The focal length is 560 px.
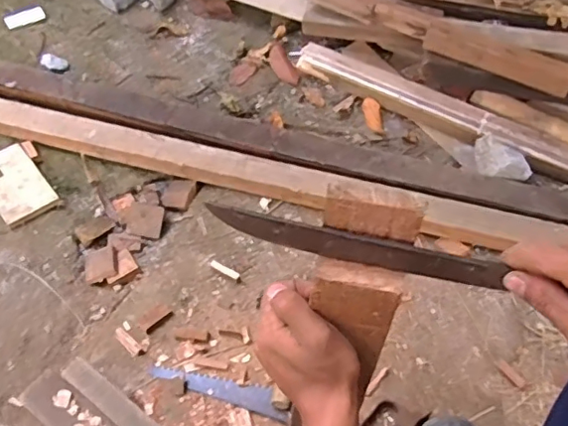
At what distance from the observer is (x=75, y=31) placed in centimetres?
136.5

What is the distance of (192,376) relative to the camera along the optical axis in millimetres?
865

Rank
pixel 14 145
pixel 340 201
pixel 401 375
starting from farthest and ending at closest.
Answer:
pixel 14 145 → pixel 401 375 → pixel 340 201

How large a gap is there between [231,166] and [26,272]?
1.350 feet

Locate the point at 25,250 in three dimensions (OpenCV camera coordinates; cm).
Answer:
(-46.2, 7.2, 101.0)

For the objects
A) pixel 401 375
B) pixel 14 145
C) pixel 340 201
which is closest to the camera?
pixel 340 201

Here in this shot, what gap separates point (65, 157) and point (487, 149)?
0.817 m

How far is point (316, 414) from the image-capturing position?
41.2 centimetres

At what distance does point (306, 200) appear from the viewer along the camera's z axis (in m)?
1.051

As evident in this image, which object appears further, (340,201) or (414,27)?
(414,27)

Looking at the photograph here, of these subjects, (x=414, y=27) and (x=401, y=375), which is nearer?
(x=401, y=375)

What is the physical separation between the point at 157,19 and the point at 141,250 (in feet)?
2.057

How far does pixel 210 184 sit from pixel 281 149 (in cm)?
15.2

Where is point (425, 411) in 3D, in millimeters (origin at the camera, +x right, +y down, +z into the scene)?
(224, 316, 855)

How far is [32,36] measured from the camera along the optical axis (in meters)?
1.335

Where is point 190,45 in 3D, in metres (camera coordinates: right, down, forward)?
(-0.215, -0.377, 1.349)

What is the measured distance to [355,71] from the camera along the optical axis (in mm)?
1226

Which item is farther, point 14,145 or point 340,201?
point 14,145

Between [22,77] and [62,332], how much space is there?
557 mm

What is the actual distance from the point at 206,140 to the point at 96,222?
0.854ft

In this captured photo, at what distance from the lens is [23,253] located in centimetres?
100.7

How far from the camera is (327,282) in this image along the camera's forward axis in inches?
15.41

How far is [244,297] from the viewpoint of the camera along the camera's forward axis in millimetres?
954
